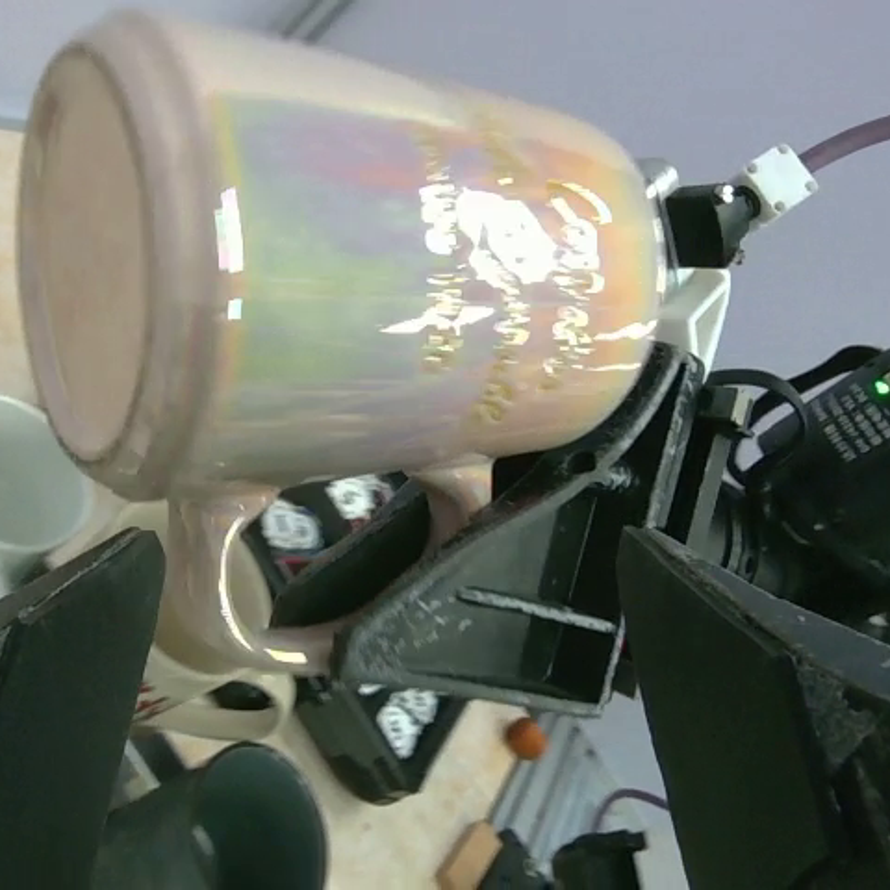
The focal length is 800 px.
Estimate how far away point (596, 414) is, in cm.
18.7
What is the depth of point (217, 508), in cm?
15.4
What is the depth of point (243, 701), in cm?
41.2
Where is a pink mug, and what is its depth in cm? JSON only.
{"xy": [343, 269], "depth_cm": 12.8}
